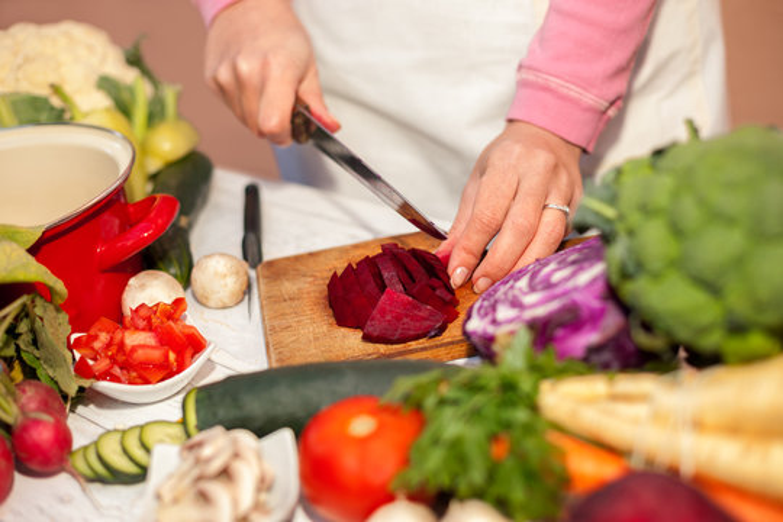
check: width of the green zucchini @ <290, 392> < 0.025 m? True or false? false
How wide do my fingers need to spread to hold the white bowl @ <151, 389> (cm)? Something like 9.6 cm.
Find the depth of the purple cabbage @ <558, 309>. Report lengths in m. Estimated at 0.723 m.
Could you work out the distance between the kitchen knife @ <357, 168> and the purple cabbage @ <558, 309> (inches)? 13.5 in
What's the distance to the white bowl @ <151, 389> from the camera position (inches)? I'd say 32.1 in.
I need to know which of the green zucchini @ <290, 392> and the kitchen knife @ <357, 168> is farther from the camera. The kitchen knife is further.
